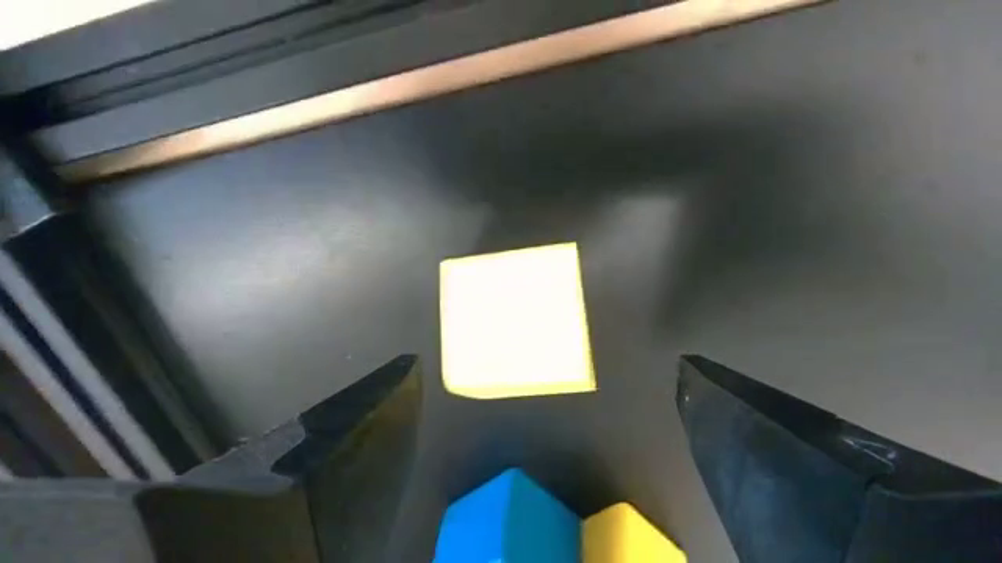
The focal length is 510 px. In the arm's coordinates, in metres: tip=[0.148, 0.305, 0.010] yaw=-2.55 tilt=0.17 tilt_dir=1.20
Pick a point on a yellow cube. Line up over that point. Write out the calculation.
Yellow cube: at (517, 319)
Going straight down, the gripper lands at: (555, 351)
Gap right in the picture ≈ -0.007 m
Gap up in the picture ≈ 0.015 m
Picture right, in the arm's axes = (cos(yaw), sin(yaw)) = (cos(-2.55), sin(-2.55)) = (-0.830, -0.558)
Picture up, in the arm's axes = (-sin(yaw), cos(yaw)) = (0.558, -0.830)
Move = gap right × picture right + gap up × picture up = -0.007 × (-0.830, -0.558) + 0.015 × (0.558, -0.830) = (0.014, -0.009) m
Goal = tip + move = (0.148, 0.305) + (0.014, -0.009) = (0.162, 0.296) m
Distance to move = √(0.014² + (-0.009)²) = 0.017 m
Lined up before moving (within 0.02 m)? 0.017 < 0.02, so yes
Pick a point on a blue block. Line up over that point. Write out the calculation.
Blue block: at (509, 518)
Going straight down, the gripper lands at: (555, 351)
Gap right in the picture ≈ -0.009 m
Gap up in the picture ≈ -0.044 m
Picture right, in the arm's axes = (cos(yaw), sin(yaw)) = (cos(-2.55), sin(-2.55)) = (-0.830, -0.558)
Picture up, in the arm's axes = (-sin(yaw), cos(yaw)) = (0.558, -0.830)
Move = gap right × picture right + gap up × picture up = -0.009 × (-0.830, -0.558) + (-0.044) × (0.558, -0.830) = (-0.017, 0.042) m
Goal = tip + move = (0.148, 0.305) + (-0.017, 0.042) = (0.131, 0.347) m
Distance to move = √((-0.017)² + 0.042²) = 0.045 m
Lined up before moving (within 0.02 m)? 0.045 ≥ 0.02, so no
